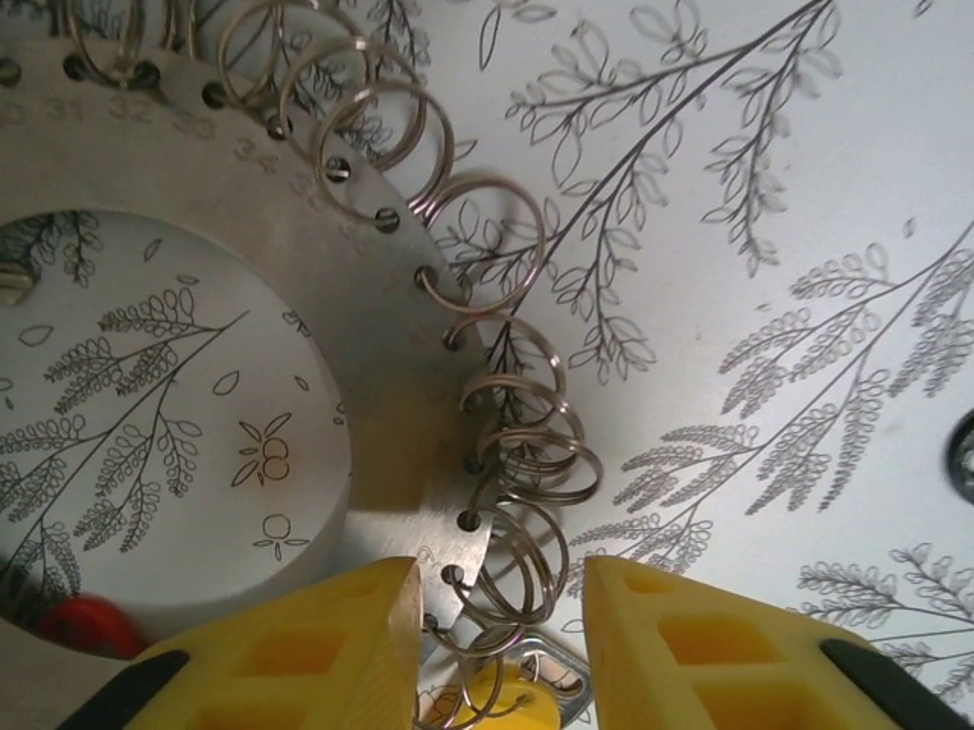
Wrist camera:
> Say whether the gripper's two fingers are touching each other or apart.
The two fingers are apart, with a gap between them.
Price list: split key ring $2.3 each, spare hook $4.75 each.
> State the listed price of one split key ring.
$2.3 each
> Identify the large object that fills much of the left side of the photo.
It is a flat, ring-shaped metal plate with numbered holes along its outer edge.
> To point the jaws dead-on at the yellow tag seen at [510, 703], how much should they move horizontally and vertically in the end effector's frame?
0.002 m right and 0.045 m down should do it.
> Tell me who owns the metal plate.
Can't tell from the photo.
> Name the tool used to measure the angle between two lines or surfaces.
A protractor
